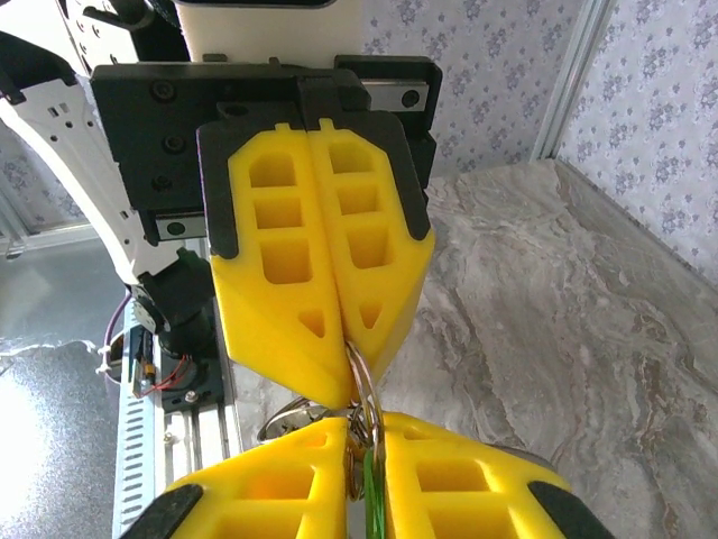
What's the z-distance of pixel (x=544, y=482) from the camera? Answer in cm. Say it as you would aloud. six centimetres
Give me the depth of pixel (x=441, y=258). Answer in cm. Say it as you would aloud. seventy centimetres
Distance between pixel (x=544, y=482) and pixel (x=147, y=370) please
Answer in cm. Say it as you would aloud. fifty-six centimetres
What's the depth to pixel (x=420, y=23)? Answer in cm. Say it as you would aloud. seventy centimetres
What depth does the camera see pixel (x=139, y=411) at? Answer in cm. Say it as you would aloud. fifty-one centimetres
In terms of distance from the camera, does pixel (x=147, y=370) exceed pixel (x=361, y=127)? yes
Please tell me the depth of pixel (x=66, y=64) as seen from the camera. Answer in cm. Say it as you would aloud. thirty-eight centimetres
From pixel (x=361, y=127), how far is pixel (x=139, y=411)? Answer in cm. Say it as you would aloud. fifty-two centimetres
